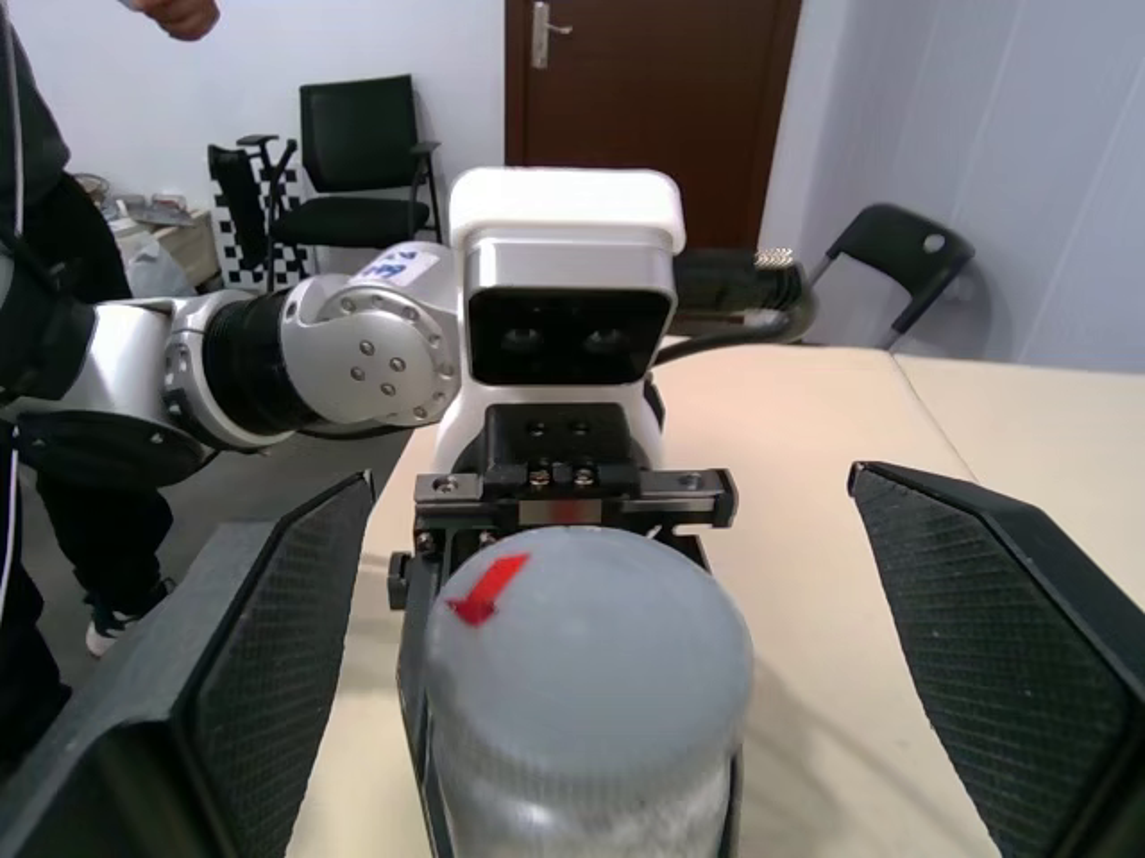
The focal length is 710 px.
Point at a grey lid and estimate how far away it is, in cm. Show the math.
Pixel: (605, 671)
Opposite edges: (428, 660), (752, 660)
Size in the image = 752 - 428 = 324 px
True size ≈ 4.7 cm
Depth = focal length * true size / size in the image = 710 * 4.7 / 324 = 10.3 cm
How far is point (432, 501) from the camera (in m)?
0.156
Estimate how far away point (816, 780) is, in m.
0.287
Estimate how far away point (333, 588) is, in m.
0.088
